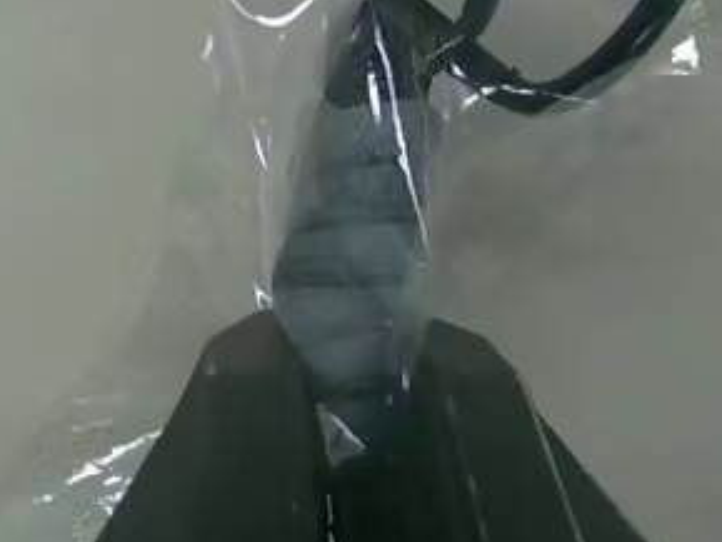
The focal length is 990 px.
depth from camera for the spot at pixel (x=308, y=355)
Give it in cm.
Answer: 8.3
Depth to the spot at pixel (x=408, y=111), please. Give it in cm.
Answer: 9.0
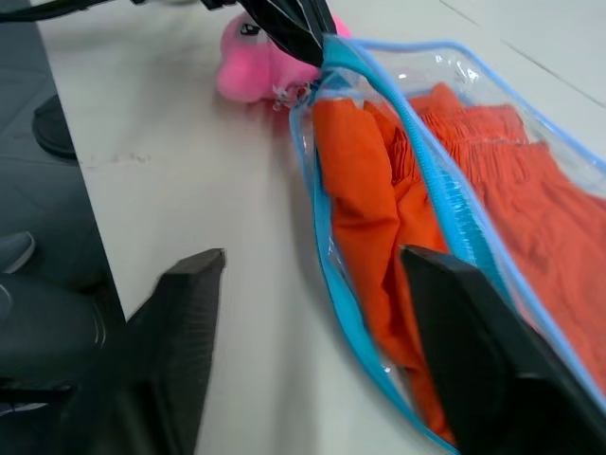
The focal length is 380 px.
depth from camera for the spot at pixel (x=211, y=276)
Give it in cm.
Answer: 8.7
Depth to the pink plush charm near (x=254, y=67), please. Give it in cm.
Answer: 23.2
